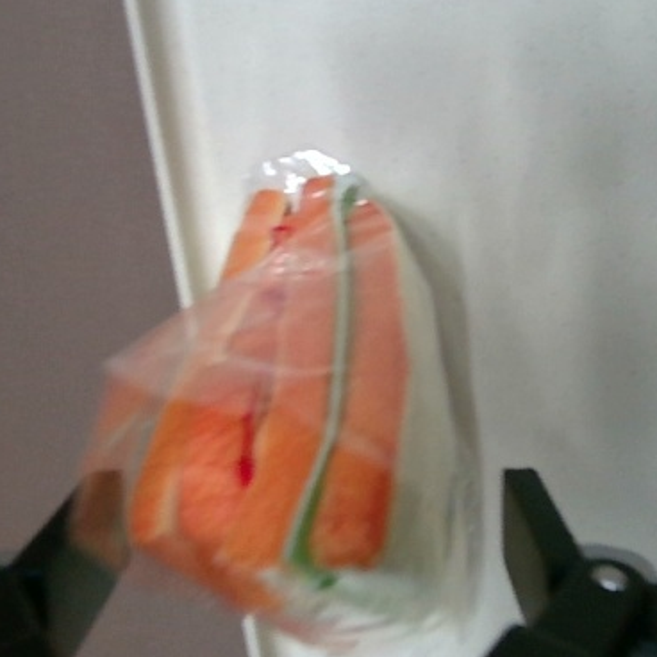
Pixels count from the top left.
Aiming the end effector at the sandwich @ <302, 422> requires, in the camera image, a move up.
